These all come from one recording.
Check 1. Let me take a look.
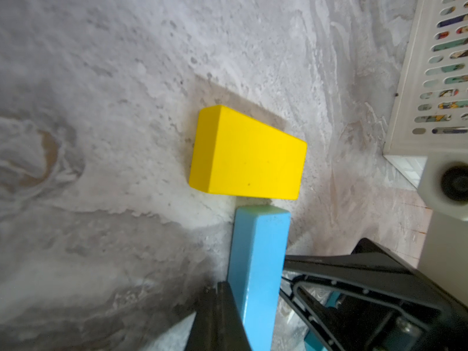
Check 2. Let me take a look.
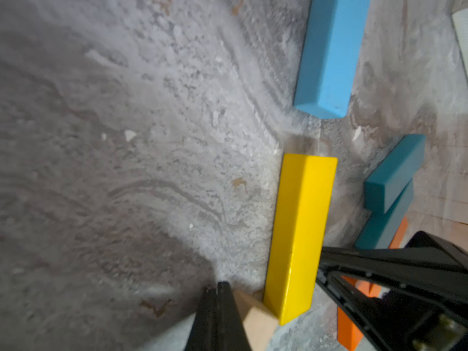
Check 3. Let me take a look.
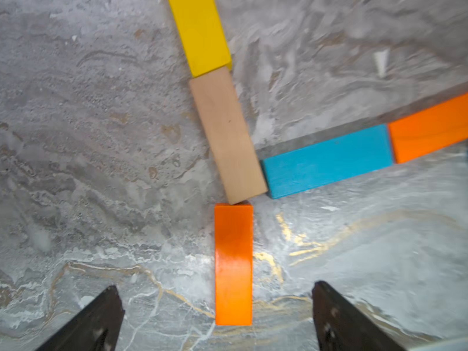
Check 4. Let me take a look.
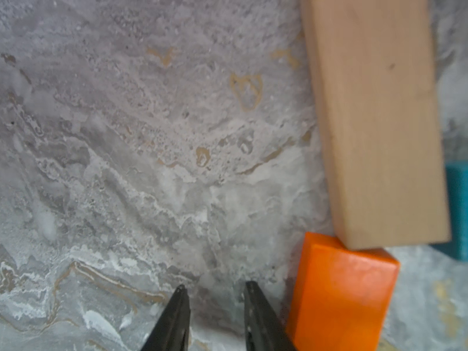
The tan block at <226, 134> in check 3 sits 5 inches from the camera.
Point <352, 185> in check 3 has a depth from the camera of 6 inches.
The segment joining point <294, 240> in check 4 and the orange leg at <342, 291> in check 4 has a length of 1 inch.
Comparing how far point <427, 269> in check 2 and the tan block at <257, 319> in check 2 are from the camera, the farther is point <427, 269> in check 2.
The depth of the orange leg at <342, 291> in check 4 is 3 inches.
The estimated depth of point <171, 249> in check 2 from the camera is 3 inches.
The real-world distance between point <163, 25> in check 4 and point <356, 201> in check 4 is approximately 4 inches.
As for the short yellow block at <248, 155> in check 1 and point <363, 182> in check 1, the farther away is point <363, 182> in check 1.
